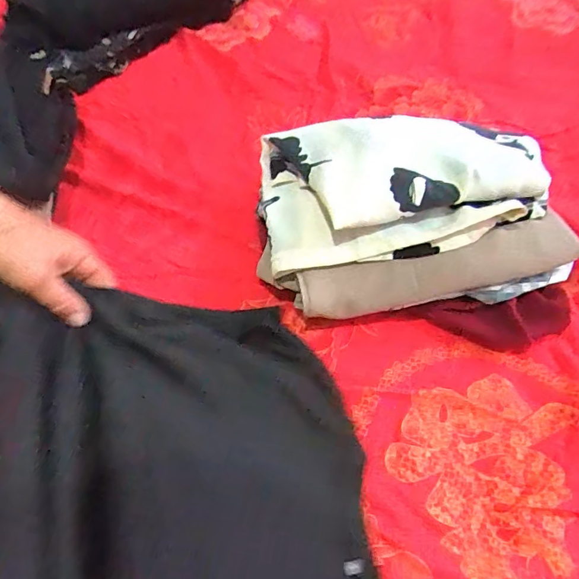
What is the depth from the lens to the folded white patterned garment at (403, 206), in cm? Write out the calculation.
Edges: (257, 206), (542, 161)
Real size parallel to the image plane ≈ 29.3 cm
Size in pixels = √((542 − 257)² + (206 − 161)²) = 289 px
Focal length ≈ 470 px
Distance = focal length × real size ÷ size in pixels = 470 × 29.3 ÷ 289 = 47.7 cm
